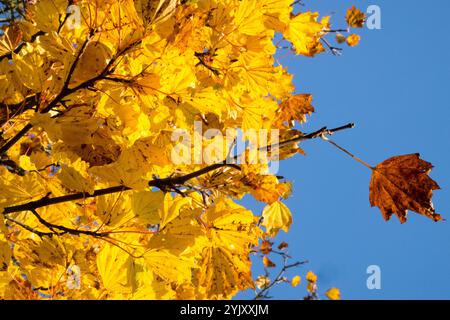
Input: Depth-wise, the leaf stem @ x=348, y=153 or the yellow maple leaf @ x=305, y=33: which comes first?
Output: leaf stem
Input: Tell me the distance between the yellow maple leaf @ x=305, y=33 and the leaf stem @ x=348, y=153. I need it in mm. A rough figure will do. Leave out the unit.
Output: 248
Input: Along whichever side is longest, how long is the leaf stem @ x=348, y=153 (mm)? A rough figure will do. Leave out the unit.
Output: 82
